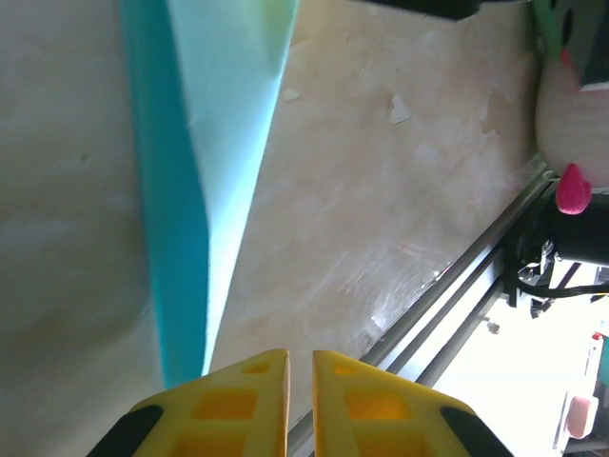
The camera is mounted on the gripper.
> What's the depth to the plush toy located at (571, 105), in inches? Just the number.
9.5
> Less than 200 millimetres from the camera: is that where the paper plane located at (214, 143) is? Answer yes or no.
yes
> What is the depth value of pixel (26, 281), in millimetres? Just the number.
82
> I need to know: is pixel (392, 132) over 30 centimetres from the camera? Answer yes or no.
no
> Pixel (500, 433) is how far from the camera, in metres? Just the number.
0.365
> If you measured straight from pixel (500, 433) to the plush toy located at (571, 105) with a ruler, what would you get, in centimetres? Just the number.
30.9
